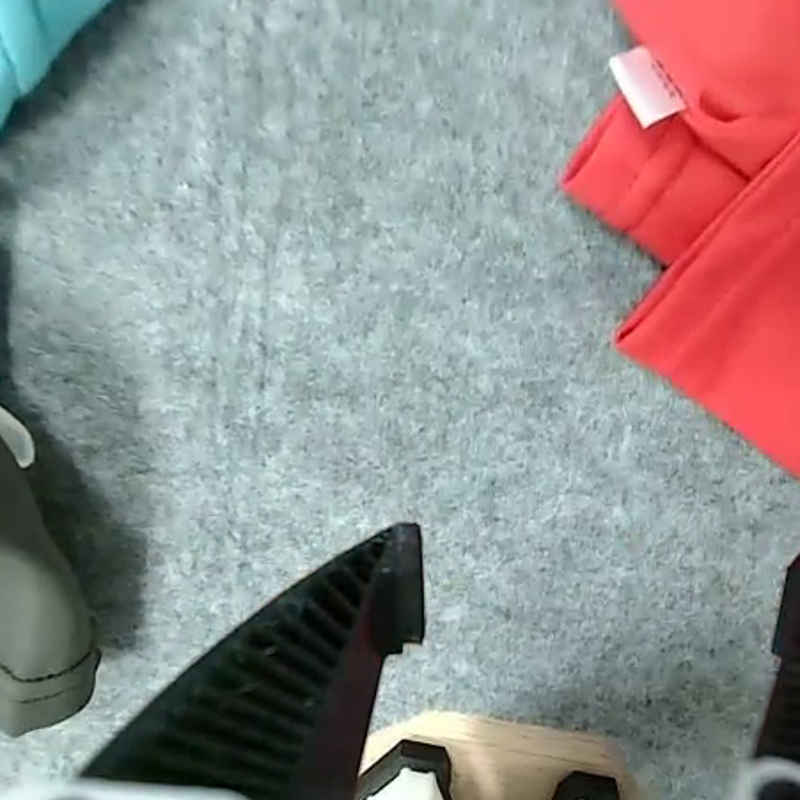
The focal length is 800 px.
Turning the picture 90 degrees anticlockwise into portrait, which half would hold the white tag at [648, 86], the top or bottom?

top

Turning the image 90 degrees counterclockwise, in which half would the white tag at [648, 86] land, top or bottom?

top

